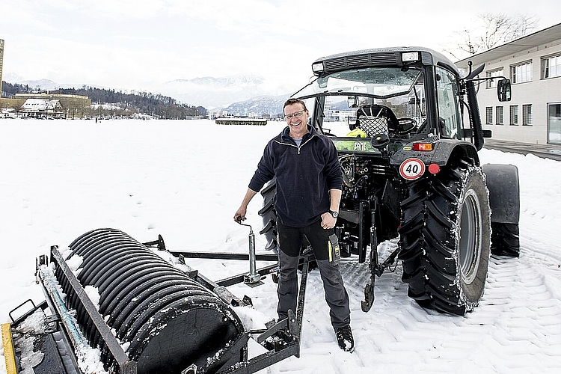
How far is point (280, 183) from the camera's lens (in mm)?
3496

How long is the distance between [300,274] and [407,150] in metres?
1.79

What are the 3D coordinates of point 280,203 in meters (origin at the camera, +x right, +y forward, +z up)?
(0.00, 3.55, -0.13)

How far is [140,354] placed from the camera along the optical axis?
7.30 feet

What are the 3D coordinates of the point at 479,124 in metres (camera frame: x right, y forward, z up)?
(2.41, 5.52, 0.76)

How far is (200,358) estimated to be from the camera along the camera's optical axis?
2.46 meters

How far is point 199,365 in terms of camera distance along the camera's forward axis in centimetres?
241

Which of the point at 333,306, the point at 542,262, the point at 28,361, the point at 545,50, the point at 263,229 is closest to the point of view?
the point at 28,361

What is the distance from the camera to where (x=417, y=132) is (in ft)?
14.5

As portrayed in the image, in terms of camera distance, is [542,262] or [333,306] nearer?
[333,306]

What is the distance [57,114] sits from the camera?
64.7 m

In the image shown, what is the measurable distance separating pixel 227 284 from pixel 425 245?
164 centimetres

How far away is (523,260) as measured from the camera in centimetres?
540

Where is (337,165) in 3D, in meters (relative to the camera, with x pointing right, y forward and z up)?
(0.44, 3.47, 0.16)

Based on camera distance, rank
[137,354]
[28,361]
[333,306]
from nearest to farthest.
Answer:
1. [137,354]
2. [28,361]
3. [333,306]

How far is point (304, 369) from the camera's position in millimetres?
3162

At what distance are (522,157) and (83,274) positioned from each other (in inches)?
623

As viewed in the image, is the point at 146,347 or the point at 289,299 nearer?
the point at 146,347

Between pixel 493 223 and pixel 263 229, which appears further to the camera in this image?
pixel 493 223

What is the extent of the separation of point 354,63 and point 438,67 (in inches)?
32.5

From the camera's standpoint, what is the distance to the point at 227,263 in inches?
211

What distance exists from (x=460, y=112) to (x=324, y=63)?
1800 mm

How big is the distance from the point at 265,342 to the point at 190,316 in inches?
23.5
